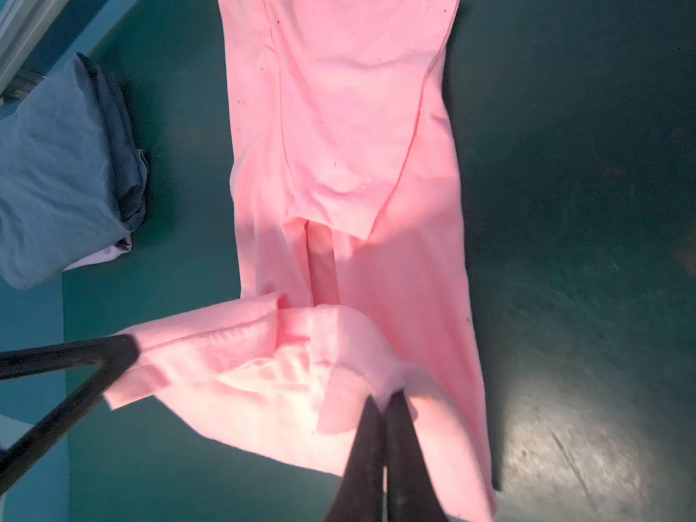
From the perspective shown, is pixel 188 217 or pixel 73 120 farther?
pixel 73 120

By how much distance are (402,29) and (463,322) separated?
0.185 metres

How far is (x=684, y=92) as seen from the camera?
12.4 cm

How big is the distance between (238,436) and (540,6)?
332mm

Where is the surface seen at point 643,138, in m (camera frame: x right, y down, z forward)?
(0.145, -0.056, 0.133)

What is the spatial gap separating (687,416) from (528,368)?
0.066m

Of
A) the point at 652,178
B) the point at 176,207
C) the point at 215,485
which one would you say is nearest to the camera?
the point at 652,178

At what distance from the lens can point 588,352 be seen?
149mm

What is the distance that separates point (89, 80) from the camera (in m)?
0.394

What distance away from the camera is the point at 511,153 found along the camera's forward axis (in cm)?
16.6

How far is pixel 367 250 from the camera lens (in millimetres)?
210

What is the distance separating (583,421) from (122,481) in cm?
54.5

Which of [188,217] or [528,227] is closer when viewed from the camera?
[528,227]

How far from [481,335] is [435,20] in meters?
0.189

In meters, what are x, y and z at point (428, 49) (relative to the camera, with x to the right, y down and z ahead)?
(0.052, -0.128, 0.184)

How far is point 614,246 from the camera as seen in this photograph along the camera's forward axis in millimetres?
141

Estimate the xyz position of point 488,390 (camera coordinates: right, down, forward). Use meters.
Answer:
(0.085, 0.073, 0.179)

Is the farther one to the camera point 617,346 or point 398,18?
point 398,18

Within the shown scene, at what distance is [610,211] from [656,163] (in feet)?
0.091

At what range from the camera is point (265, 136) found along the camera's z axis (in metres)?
0.264

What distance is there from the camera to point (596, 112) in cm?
14.3

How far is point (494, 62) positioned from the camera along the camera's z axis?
0.170 metres

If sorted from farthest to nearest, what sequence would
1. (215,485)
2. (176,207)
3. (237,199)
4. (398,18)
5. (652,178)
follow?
(176,207)
(215,485)
(237,199)
(398,18)
(652,178)
